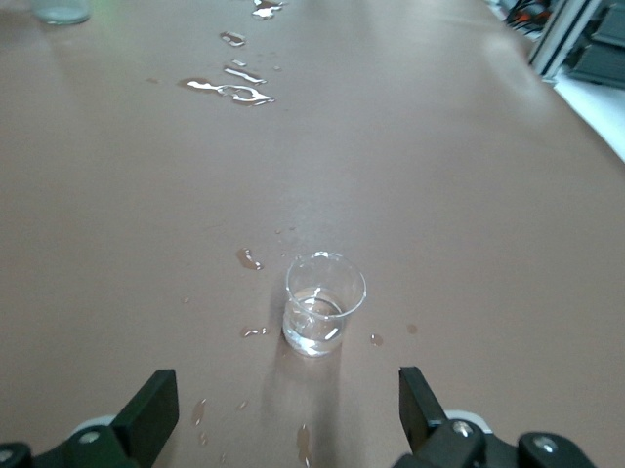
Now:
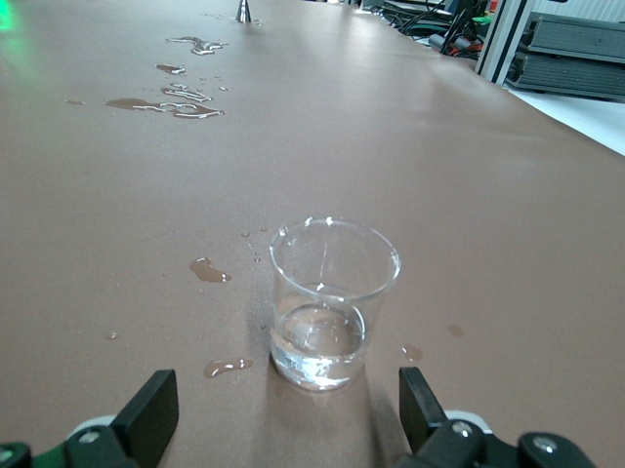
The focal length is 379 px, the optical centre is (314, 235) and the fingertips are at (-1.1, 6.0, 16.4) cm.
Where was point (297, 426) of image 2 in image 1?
[292, 376]
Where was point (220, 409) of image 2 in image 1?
[247, 357]
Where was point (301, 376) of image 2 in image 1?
[298, 346]
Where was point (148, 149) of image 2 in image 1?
[210, 139]
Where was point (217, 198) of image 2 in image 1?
[260, 195]
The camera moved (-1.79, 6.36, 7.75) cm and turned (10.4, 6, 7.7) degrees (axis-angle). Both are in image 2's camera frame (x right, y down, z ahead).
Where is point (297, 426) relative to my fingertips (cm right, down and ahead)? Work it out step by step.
Match in image 1: (292, 376)
Lens distortion: small
Without the rotation = (292, 376) rotated by (-10.4, -6, -7.7) degrees = (274, 467)
Shift in y = 467 − 426 = 41 px
Pixels from centre = 467 − 235 = 232 px
Depth = (focal length × move down − pixels from centre × move ahead) / shift = (379 × 6.36 − 232 × 7.75) / 41 = (2410.44 − 1798) / 41 = 612.44 / 41 = 14.9 cm
Right of the camera = (x − centre x) × depth / focal length = (297 − 314) × 14.9 / 379 = -0.7 cm
Down from the camera = (y − centre y) × depth / focal length = (426 − 235) × 14.9 / 379 = 7.5 cm
From the fingertips = (right, down, depth) − fingertips = (-0.7, 7.5, 14.9) − (-1.1, 6.0, 16.4) = (0.4, 1.5, -1.5) cm
Between the fingers? maybe
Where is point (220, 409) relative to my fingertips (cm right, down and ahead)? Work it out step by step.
Match in image 1: (247, 357)
Lens distortion: small
Without the rotation = (247, 357) rotated by (-10.4, -6, -7.7) degrees = (222, 454)
Shift in y = 454 − 409 = 45 px
Pixels from centre = 454 − 235 = 219 px
Depth = (focal length × move down − pixels from centre × move ahead) / shift = (379 × 6.36 − 219 × 7.75) / 45 = (2410.44 − 1697.25) / 45 = 713.19 / 45 = 15.8 cm
Right of the camera = (x − centre x) × depth / focal length = (220 − 314) × 15.8 / 379 = -3.9 cm
Down from the camera = (y − centre y) × depth / focal length = (409 − 235) × 15.8 / 379 = 7.3 cm
From the fingertips = (right, down, depth) − fingertips = (-3.9, 7.3, 15.8) − (-1.1, 6.0, 16.4) = (-2.8, 1.3, -0.6) cm
Between the fingers? maybe
